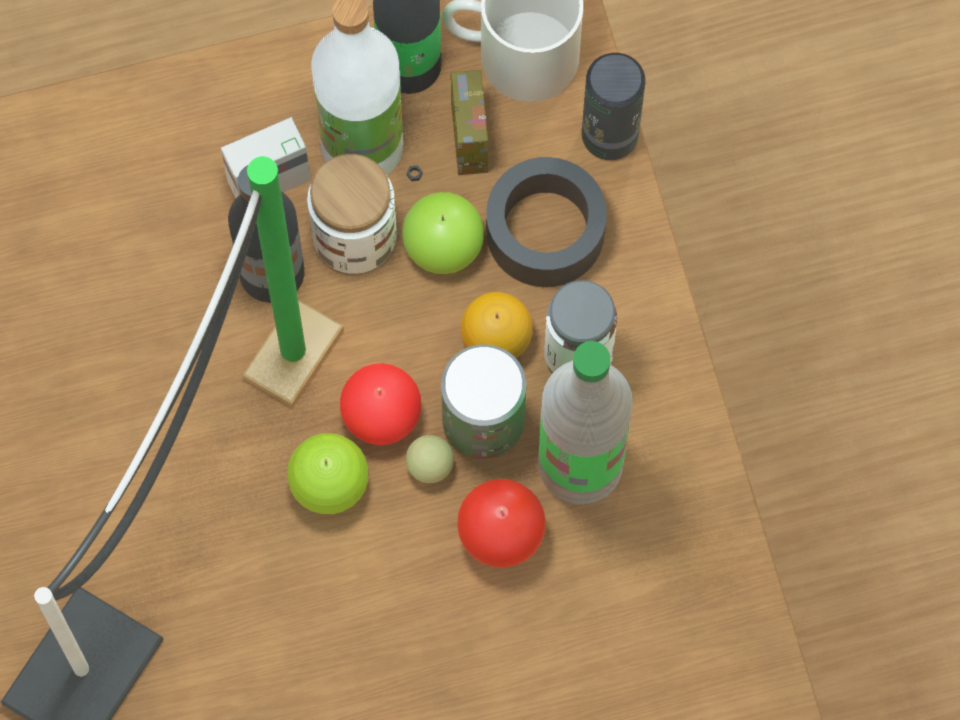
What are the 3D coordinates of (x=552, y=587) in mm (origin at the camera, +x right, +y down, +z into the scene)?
(64, 201, 2861)

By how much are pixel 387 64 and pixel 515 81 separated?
0.672 ft

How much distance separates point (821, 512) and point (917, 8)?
0.660m

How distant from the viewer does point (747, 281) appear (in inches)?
153.02

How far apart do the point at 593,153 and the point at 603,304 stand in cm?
22.0

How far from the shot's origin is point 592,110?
289.3 cm

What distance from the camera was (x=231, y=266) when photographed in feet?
8.385

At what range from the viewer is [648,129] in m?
3.948

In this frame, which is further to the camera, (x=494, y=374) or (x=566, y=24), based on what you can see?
(x=566, y=24)

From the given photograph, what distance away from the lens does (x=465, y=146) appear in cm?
291.6

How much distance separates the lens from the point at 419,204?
291.3cm

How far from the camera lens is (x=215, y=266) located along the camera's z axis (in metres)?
2.955

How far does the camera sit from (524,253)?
290.8cm

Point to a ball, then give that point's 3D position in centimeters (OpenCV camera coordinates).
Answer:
[429, 459], at (-4.5, 8.8, 285.4)

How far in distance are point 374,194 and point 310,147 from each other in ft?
0.528

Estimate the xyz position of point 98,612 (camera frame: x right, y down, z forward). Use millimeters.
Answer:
(-334, 221, 2838)

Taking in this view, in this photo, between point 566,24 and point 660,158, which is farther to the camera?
point 660,158

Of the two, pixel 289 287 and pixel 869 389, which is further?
pixel 869 389
